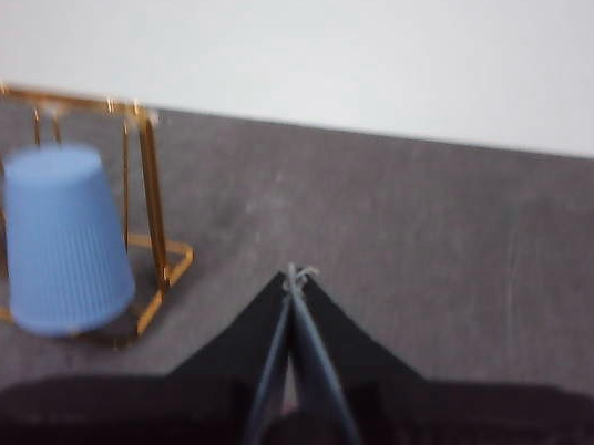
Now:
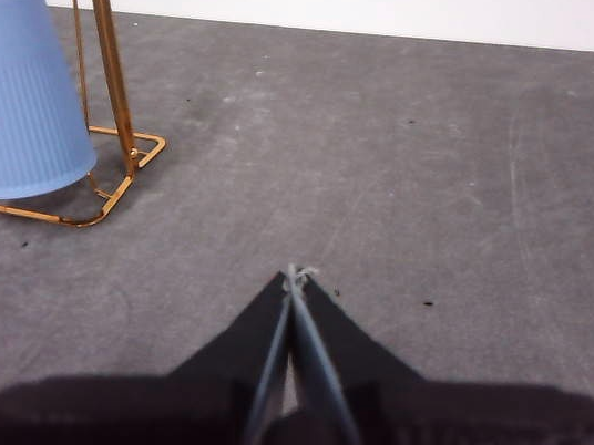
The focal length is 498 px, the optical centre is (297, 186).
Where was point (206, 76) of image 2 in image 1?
[231, 181]
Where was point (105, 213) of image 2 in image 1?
[140, 333]
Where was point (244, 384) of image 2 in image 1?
on the gripper
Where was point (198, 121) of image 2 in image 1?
[223, 231]
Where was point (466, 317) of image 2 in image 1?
out of view
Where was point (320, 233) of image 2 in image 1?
hidden
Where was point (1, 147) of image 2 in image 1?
[59, 291]
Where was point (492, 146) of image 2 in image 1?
[491, 266]
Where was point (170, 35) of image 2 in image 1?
[200, 135]
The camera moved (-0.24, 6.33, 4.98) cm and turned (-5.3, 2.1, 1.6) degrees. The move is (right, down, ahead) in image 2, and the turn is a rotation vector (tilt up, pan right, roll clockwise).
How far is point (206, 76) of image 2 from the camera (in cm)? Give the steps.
Match in image 1: (231, 181)
Lens distortion: small
Corrected for the turn = (231, 181) rotated by (5.3, -2.1, -1.6) degrees = (211, 137)
Disparity in y = 137 − 76 = 61 px
Pixels from centre = 137 − 186 = -49 px
Depth = (focal length × move down − pixels from centre × move ahead) ÷ disparity = (498 × 6.33 − (-49) × 4.98) ÷ 61 = (3152.34 − (-244.02)) ÷ 61 = 3396.36 ÷ 61 = 55.7 cm
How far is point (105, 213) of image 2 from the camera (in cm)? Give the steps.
Match in image 1: (140, 333)
Lens distortion: small
Corrected for the turn = (140, 333) rotated by (5.3, -2.1, -1.6) degrees = (127, 290)
Disparity in y = 290 − 213 = 77 px
Pixels from centre = 290 − 186 = 104 px
Depth = (focal length × move down − pixels from centre × move ahead) ÷ disparity = (498 × 6.33 − 104 × 4.98) ÷ 77 = (3152.34 − 517.92) ÷ 77 = 2634.42 ÷ 77 = 34.2 cm
